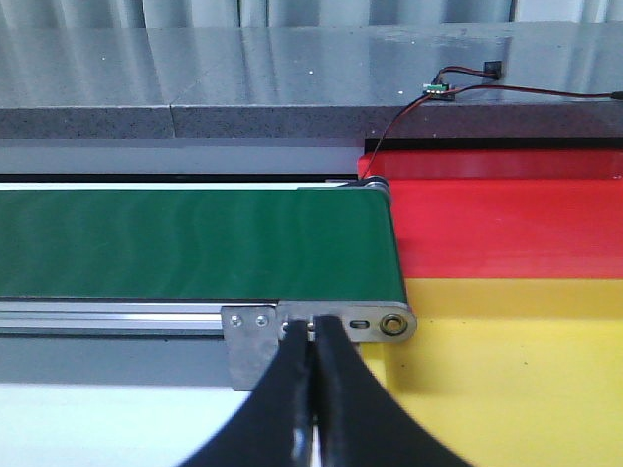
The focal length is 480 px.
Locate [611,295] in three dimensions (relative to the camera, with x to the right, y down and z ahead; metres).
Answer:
(0.210, 0.043, 0.343)

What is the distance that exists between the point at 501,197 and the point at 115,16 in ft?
3.447

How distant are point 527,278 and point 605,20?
886 mm

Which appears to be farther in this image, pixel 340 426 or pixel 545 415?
pixel 545 415

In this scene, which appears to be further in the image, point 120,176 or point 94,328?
point 120,176

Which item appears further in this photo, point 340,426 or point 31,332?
point 31,332

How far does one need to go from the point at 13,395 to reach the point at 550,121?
1.738 ft

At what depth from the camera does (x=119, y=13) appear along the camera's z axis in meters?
1.165

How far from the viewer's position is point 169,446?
29.4 cm

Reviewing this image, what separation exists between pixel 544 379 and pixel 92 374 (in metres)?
0.304

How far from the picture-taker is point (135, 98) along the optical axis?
1.885ft

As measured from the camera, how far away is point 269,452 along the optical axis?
65 mm

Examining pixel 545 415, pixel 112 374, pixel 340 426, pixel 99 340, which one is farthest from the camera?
pixel 99 340

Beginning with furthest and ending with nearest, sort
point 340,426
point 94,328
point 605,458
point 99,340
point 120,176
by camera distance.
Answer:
point 120,176
point 99,340
point 94,328
point 605,458
point 340,426

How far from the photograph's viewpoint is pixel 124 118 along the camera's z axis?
1.831 ft

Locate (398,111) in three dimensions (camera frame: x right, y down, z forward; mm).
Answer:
(94, -130, 518)

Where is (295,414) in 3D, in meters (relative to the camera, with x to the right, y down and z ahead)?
(-0.002, 0.028, 0.076)

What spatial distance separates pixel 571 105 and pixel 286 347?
1.641ft

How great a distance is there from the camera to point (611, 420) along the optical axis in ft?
0.926

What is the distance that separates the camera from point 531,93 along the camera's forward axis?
51.9 centimetres

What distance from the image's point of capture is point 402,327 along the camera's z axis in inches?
11.16

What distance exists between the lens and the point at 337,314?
286 millimetres

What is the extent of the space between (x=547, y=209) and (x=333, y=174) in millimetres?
237
